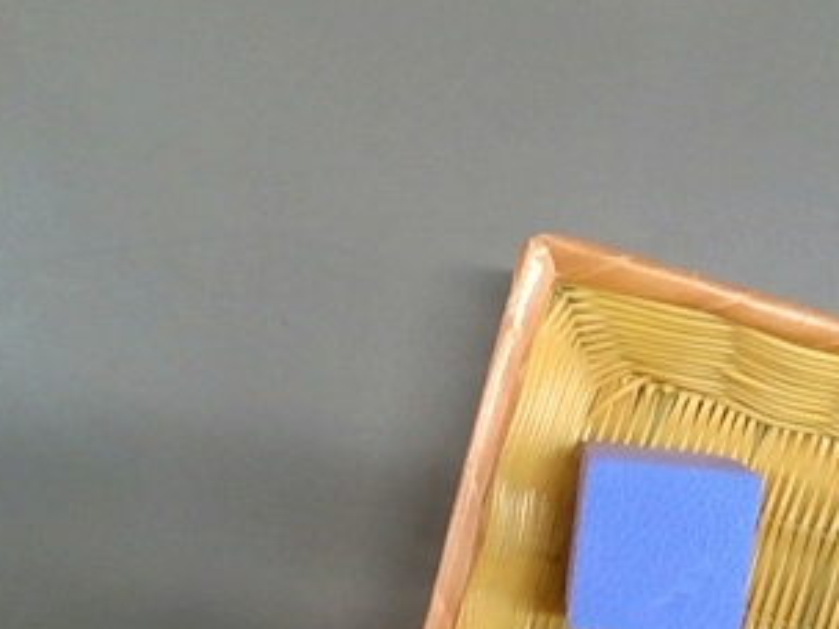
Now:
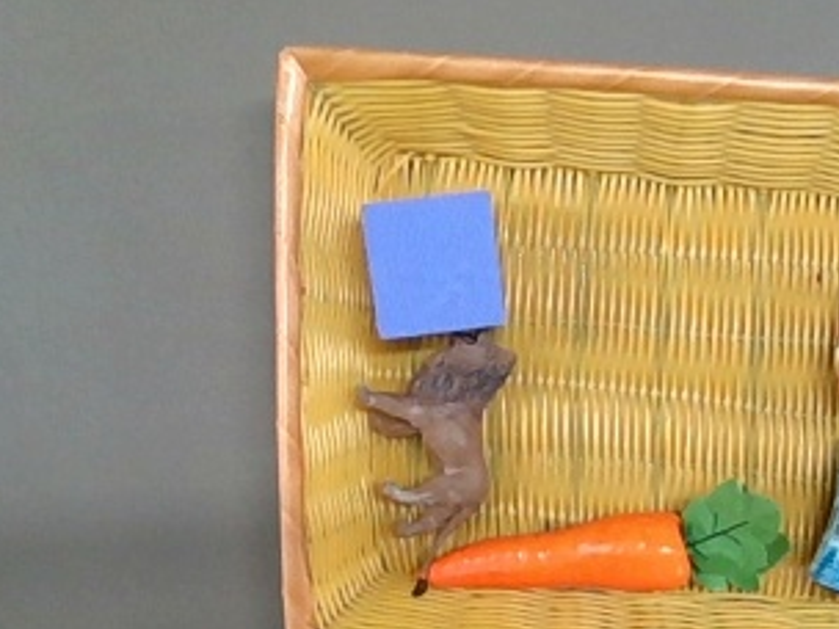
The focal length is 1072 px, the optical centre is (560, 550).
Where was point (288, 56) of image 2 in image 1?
[540, 244]
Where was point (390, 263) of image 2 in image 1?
[607, 537]
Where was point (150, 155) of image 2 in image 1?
[311, 298]
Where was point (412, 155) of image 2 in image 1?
[647, 381]
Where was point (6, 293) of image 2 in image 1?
[87, 424]
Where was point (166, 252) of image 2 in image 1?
[302, 420]
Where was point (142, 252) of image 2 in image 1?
[270, 413]
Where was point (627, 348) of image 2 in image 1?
out of view
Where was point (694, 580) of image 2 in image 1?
out of view
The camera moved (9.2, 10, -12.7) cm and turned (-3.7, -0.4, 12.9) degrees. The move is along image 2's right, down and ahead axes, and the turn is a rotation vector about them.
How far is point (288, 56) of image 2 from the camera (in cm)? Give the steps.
Same point in image 1: (540, 244)
Lens distortion: small
Without the rotation = (540, 244) rotated by (3.7, 0.4, -12.9) degrees = (470, 180)
Disparity in x = 470 − 288 = 182 px
Pixels from centre = 470 − 560 = -90 px
Depth = (focal length × move right − pixels from centre × move ahead) ÷ disparity = (1072 × 9.2 − (-90) × (-12.7)) ÷ 182 = (9862.4 − 1143) ÷ 182 = 8719.4 ÷ 182 = 47.9 cm
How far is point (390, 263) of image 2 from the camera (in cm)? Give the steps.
Same point in image 1: (607, 537)
Lens distortion: small
Without the rotation = (607, 537) rotated by (3.7, 0.4, -12.9) degrees = (603, 457)
Disparity in x = 603 − 390 = 213 px
Pixels from centre = 603 − 560 = 43 px
Depth = (focal length × move right − pixels from centre × move ahead) ÷ disparity = (1072 × 9.2 − 43 × (-12.7)) ÷ 213 = (9862.4 − (-546.1)) ÷ 213 = 10408.5 ÷ 213 = 48.9 cm
